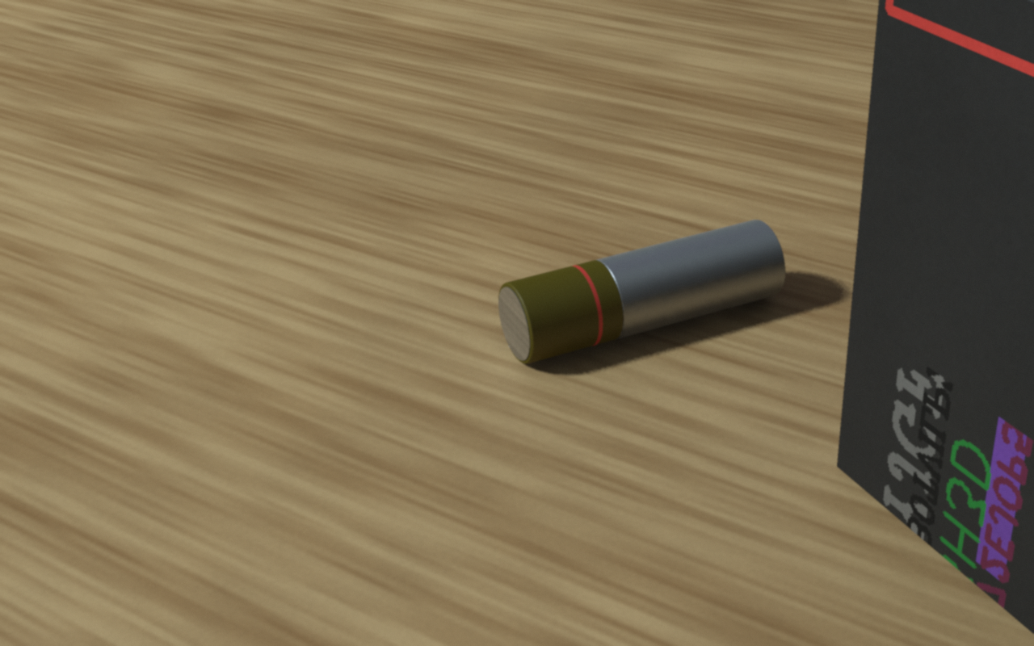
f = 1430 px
Measured from the camera, the battery at (640,290) is 9.5 in away.
The distance between the lens and point (947,102) is 6.7 in.
Measured from the camera, point (77,1) is 17.0 in away.
From the camera, point (869,22) is more distant than point (895,140) by 8.1 in.
The real-world distance between point (972,292) and point (77,1) is approximately 13.1 in.
The battery at (640,290) and point (869,22) sit about 7.1 in from each other.
